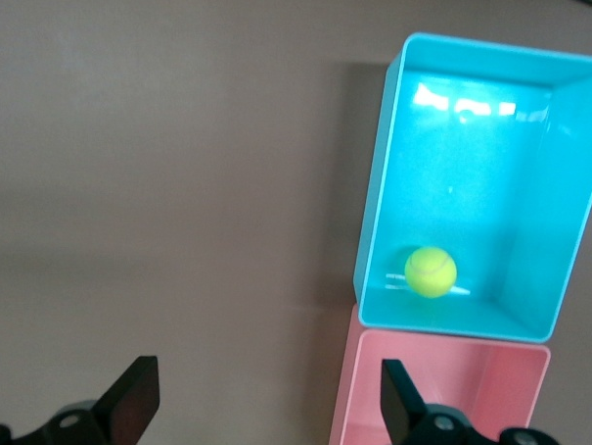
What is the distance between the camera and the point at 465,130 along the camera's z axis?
1.625ft

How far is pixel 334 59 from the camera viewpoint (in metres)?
0.471

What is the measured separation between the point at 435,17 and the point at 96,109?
437mm

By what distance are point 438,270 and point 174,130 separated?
37.9 centimetres

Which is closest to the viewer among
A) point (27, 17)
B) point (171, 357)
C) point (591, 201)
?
point (591, 201)

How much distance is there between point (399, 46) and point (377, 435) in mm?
572

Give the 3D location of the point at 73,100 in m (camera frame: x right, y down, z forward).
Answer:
(-0.279, -0.153, 0.476)

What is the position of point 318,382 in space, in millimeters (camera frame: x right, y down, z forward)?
(34, 245, 574)

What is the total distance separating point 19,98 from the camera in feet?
1.554

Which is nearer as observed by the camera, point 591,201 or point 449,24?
point 591,201

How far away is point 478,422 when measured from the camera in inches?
22.39

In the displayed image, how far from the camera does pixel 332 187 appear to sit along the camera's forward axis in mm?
507

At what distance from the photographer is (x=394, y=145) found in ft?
1.637

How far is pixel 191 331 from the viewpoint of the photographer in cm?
55.0

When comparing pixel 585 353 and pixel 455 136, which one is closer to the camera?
pixel 455 136

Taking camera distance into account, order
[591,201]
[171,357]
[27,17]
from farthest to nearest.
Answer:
[171,357] → [27,17] → [591,201]

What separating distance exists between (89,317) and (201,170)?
272mm

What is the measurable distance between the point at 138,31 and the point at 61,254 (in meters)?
0.311

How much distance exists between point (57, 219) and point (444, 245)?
1.752ft

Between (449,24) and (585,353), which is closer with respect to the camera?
(449,24)

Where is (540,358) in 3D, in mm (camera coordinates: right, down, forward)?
(306, 169, 464)

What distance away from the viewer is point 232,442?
596mm

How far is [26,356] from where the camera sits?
554mm
